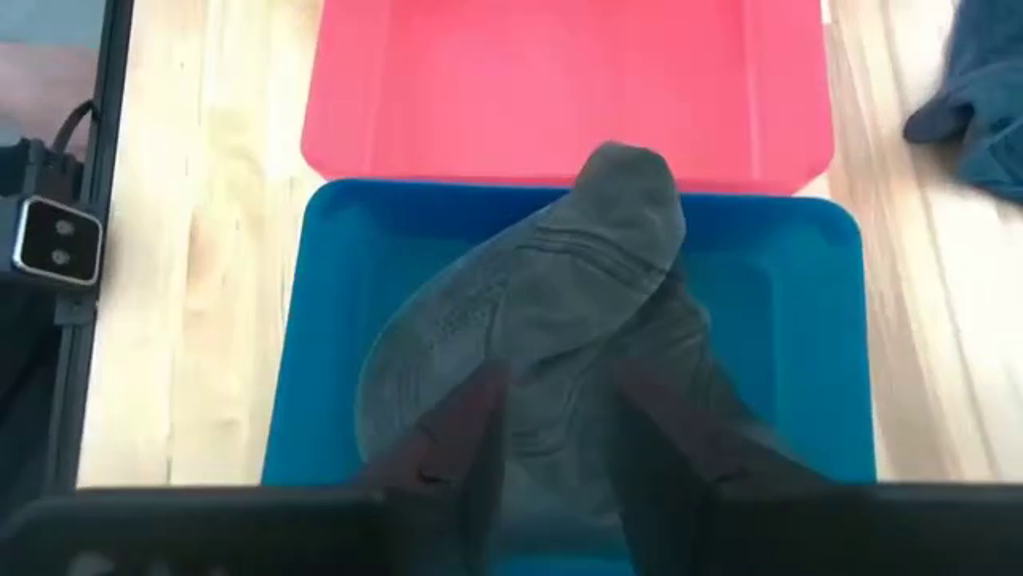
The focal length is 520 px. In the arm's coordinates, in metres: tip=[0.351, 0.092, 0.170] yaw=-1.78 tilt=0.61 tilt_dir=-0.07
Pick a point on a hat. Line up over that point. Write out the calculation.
Hat: pixel (528, 320)
Going straight down, the gripper lands at: (557, 384)
Gap right in the image ≈ -0.007 m
Gap up in the image ≈ 0.016 m
Image right, in the arm's axes = (cos(yaw), sin(yaw)) = (cos(-1.78), sin(-1.78)) = (-0.208, -0.978)
Image up, in the arm's axes = (-sin(yaw), cos(yaw)) = (0.978, -0.208)
Move = gap right × image right + gap up × image up = -0.007 × (-0.208, -0.978) + 0.016 × (0.978, -0.208) = (0.017, 0.004) m
New position = tip + move = (0.351, 0.092) + (0.017, 0.004) = (0.368, 0.096) m
Length of the move = √(0.017² + 0.004²) = 0.017 m
Lined up already (within 0.02 m)? 0.017 < 0.02, so yes
